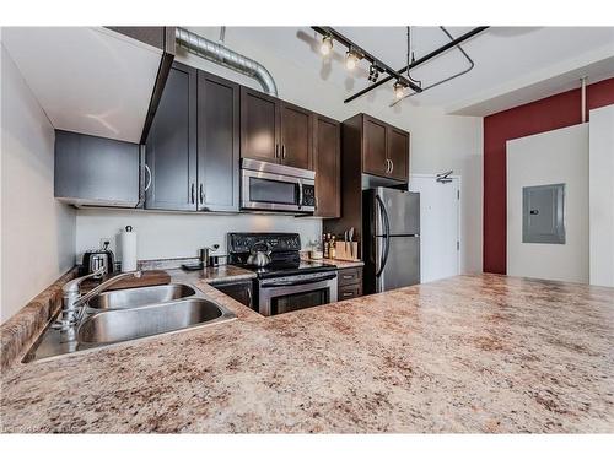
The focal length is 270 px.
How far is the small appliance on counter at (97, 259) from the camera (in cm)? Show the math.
Endpoints: (104, 241), (104, 276)
Physical size ≈ 23.1 cm
Size in pixels = 276 - 241 = 35 px
Distance from the camera = focal length * physical size / size in pixels = 270 * 23.1 / 35 = 178.2 cm
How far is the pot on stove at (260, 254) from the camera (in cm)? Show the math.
Endpoints: (261, 241), (261, 268)
Physical size ≈ 24.5 cm
Size in pixels = 268 - 241 = 27 px
Distance from the camera = focal length * physical size / size in pixels = 270 * 24.5 / 27 = 245.0 cm
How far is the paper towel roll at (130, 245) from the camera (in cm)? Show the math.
Endpoints: (128, 225), (129, 272)
Physical size ≈ 33.3 cm
Size in pixels = sqrt((129 - 128)^2 + (272 - 225)^2) = 47 px
Distance from the camera = focal length * physical size / size in pixels = 270 * 33.3 / 47 = 191.3 cm
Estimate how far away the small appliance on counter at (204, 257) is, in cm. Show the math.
Endpoints: (180, 266), (220, 259)
Physical size ≈ 35.4 cm
Size in pixels = sqrt((220 - 180)^2 + (266 - 259)^2) = 41 px
Distance from the camera = focal length * physical size / size in pixels = 270 * 35.4 / 41 = 233.1 cm
